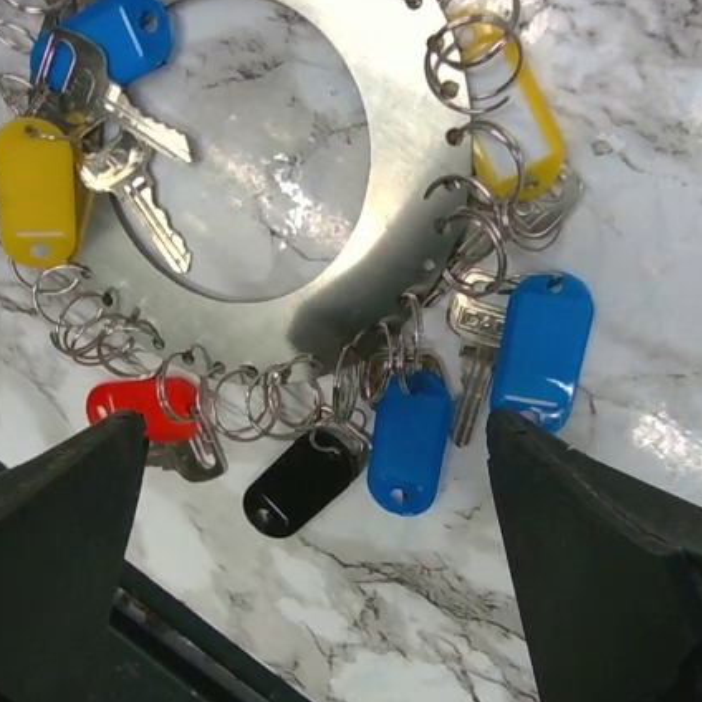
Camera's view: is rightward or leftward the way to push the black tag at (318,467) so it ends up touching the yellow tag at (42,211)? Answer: leftward
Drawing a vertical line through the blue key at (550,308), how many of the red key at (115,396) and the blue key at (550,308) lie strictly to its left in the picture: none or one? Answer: one
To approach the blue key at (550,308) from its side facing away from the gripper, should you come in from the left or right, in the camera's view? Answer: right
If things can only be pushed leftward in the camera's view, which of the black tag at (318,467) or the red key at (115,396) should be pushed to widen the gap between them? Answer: the red key
